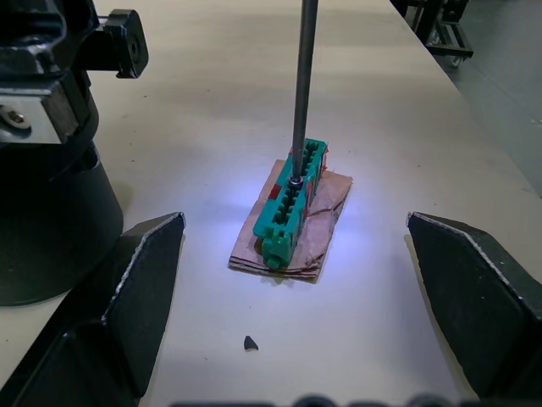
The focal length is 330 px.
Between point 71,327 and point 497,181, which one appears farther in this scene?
point 497,181

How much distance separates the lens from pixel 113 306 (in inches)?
2.33

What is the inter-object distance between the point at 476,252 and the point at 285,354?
53 mm

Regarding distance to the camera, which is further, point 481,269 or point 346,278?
point 346,278

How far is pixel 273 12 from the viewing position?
283mm

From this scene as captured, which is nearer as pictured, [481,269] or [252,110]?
[481,269]

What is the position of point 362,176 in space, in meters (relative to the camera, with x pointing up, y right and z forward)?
(0.010, 0.038, 0.137)

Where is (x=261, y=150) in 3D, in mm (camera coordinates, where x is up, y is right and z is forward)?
(22, -4, 148)

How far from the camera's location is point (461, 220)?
0.120 meters

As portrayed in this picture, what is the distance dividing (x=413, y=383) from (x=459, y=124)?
132 millimetres

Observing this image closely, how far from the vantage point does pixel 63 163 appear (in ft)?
0.239

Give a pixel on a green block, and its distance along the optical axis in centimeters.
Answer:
[291, 203], 10.6 centimeters

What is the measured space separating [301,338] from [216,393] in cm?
2.6

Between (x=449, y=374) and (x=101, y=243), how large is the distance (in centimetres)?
10.2

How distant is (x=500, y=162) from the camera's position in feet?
0.475

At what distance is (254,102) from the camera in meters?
0.178

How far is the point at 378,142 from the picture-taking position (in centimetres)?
15.4

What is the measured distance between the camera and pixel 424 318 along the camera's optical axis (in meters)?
0.095
